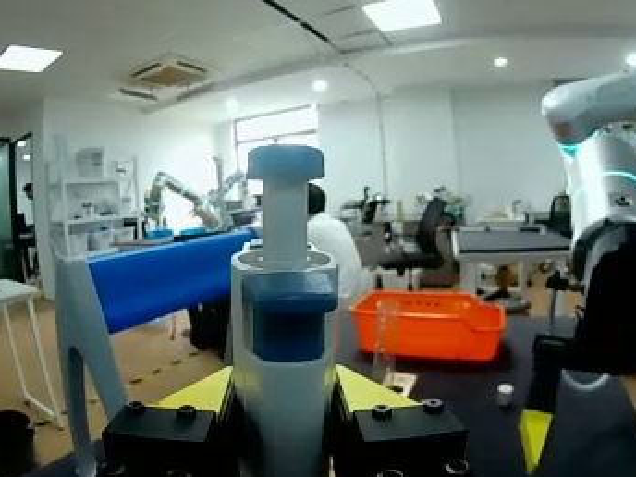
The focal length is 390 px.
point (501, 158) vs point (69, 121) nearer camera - Point (69, 121).
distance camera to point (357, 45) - 3.80 meters.
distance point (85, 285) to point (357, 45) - 4.14 meters.
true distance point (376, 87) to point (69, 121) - 4.15 meters.
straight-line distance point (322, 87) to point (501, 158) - 2.61 meters.
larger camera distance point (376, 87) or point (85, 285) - Point (376, 87).
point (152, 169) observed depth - 5.34 meters.
